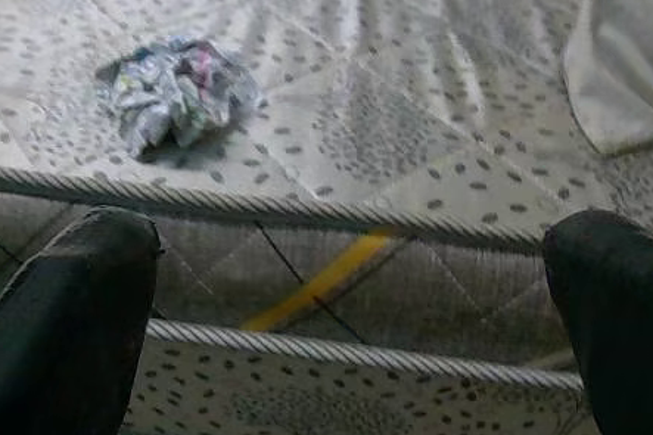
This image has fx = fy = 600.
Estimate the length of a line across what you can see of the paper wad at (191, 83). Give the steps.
Actual span ~ 7.8 cm
Edges: (117, 120), (238, 60)
Span in the image = sqrt((238 - 117)**2 + (120 - 60)**2) = 135 px
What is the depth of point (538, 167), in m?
0.32
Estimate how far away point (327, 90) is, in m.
0.36
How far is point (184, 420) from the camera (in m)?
0.37
